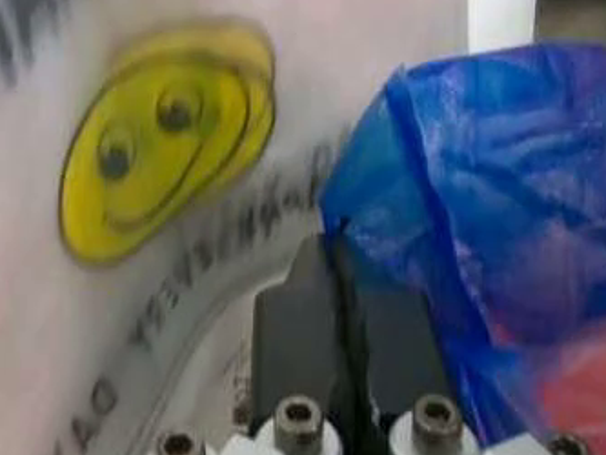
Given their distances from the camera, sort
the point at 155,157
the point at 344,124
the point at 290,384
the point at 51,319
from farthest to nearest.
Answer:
1. the point at 344,124
2. the point at 155,157
3. the point at 51,319
4. the point at 290,384

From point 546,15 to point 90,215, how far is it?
994 mm

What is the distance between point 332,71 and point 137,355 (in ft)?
0.477

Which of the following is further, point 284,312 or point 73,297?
point 73,297

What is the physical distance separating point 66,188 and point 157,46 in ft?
0.207

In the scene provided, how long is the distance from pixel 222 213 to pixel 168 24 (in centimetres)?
8.1

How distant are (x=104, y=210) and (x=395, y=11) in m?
0.164

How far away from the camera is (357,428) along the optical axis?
0.104 metres

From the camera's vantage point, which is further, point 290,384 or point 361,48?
point 361,48

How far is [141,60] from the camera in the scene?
25.9 cm

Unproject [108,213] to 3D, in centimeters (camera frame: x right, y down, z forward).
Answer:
(-8.5, -0.4, 25.5)

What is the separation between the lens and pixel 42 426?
0.740ft

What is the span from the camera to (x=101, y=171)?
0.820 feet

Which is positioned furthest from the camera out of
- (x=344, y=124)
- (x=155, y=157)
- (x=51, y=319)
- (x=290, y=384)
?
(x=344, y=124)

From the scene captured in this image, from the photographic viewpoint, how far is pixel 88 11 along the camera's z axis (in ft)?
0.785

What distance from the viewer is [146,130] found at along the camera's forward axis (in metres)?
0.267

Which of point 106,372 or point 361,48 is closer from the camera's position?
point 106,372

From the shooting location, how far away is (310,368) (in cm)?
10.9

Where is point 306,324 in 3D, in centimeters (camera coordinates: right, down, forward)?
(0.1, 1.5, 12.0)

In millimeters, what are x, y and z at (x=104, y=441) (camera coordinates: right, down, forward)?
(-88, 71, 254)

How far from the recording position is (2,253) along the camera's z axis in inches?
8.18

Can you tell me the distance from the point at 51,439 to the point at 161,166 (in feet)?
0.339

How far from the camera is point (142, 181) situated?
0.270 m
